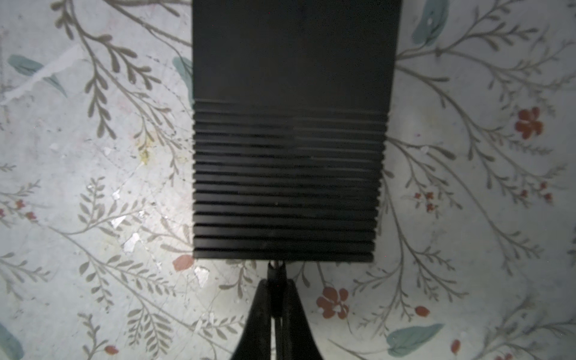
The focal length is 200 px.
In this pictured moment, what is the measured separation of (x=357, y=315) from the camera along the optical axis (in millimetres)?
109

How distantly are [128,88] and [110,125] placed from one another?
17 millimetres

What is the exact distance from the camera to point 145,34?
3.32 inches

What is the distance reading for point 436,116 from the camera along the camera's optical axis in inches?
3.73

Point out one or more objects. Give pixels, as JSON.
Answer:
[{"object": "plug", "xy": [276, 270]}, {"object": "switch", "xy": [289, 124]}]

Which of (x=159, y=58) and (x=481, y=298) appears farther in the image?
(x=481, y=298)

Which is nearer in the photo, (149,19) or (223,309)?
(149,19)

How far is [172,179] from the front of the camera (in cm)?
9.4

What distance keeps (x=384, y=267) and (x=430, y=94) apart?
0.082 metres

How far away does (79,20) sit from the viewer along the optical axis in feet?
0.271

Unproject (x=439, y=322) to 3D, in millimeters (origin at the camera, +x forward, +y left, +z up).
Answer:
(111, -90, -76)

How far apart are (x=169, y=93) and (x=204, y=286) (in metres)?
0.088

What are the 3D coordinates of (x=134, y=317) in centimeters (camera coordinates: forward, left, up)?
(10.3, 7.3, -6.8)

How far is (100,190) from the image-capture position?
9.3cm

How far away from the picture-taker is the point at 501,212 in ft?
0.339

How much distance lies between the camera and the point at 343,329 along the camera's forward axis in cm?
10.9

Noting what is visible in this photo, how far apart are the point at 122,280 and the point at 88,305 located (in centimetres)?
2.2
